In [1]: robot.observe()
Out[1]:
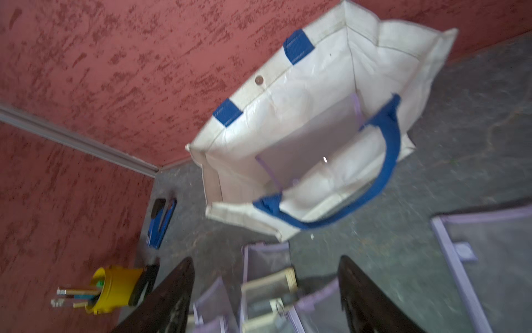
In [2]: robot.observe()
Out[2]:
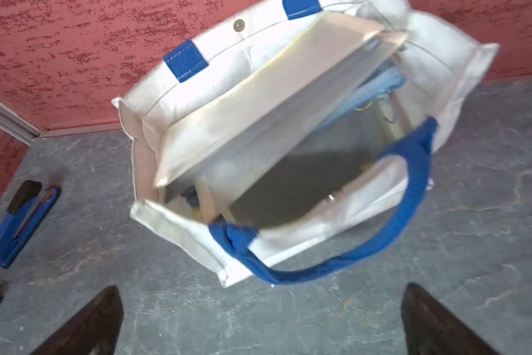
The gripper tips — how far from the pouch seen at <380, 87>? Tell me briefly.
Roughly 7.8 inches.
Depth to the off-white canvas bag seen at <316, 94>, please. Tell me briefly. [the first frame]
I'd estimate 13.3 inches.
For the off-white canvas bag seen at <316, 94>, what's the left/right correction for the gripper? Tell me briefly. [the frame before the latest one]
3.7 inches right to line up with the off-white canvas bag seen at <316, 94>.
